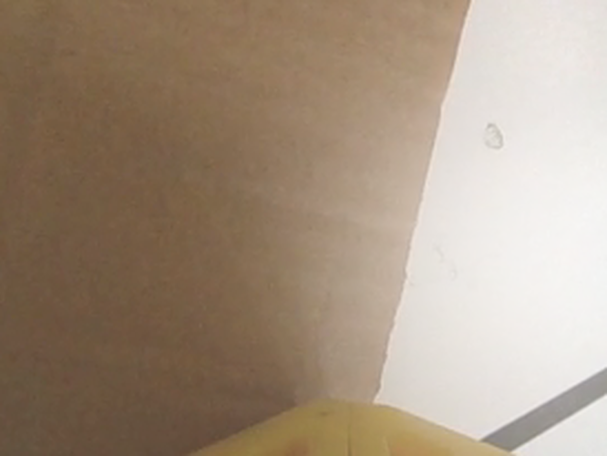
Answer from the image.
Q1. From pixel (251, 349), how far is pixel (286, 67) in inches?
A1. 1.2 inches

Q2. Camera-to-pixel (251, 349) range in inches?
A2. 3.7 inches

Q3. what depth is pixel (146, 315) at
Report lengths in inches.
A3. 3.4 inches

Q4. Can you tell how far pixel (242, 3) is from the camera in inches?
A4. 3.6 inches

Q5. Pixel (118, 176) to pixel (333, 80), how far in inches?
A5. 1.1 inches

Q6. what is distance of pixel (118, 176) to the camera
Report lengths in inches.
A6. 3.3 inches

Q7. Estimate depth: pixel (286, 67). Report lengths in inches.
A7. 3.7 inches

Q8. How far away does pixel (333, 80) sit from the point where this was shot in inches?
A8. 3.9 inches

